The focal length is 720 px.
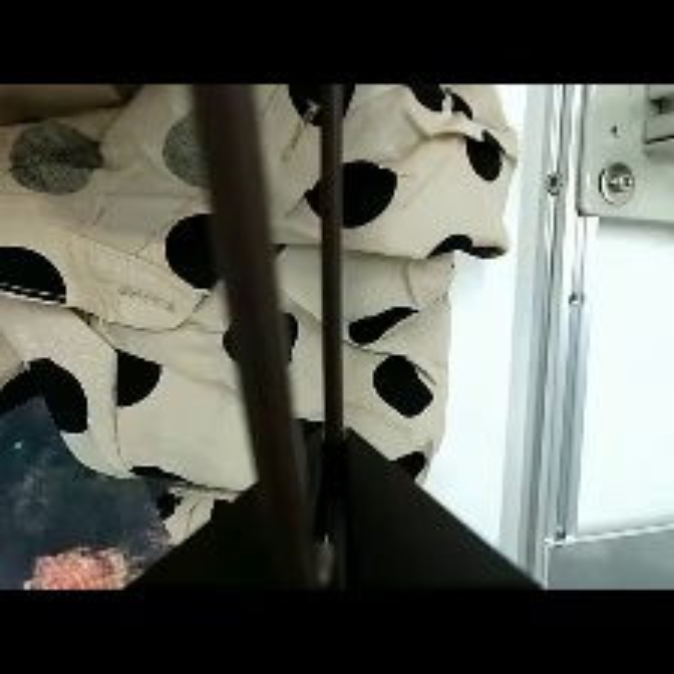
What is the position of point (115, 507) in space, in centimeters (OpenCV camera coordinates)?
(-7.5, 6.0, 27.4)

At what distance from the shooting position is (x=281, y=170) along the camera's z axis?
221 mm

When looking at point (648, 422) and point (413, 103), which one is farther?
point (648, 422)

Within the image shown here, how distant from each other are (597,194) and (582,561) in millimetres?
178

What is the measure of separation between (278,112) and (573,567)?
26.4 centimetres

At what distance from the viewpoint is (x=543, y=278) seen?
0.343 m

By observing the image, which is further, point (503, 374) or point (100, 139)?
point (503, 374)

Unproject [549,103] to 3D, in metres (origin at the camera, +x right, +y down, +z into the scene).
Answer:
(0.110, -0.115, 0.338)

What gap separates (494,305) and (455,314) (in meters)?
0.022

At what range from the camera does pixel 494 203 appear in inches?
10.66

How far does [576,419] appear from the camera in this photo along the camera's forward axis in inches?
13.98

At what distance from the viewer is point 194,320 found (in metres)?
0.244

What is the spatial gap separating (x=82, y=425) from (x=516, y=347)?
0.661ft

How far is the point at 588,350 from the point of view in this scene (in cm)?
35.6

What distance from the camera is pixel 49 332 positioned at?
23.8 cm

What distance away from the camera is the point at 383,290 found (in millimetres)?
266

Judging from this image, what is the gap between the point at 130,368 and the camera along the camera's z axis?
246 millimetres

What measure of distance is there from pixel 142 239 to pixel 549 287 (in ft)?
0.662

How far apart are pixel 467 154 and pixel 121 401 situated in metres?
0.150

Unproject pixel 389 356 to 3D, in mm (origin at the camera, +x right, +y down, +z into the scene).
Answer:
(31, 3, 292)

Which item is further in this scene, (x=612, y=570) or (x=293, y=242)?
(x=612, y=570)
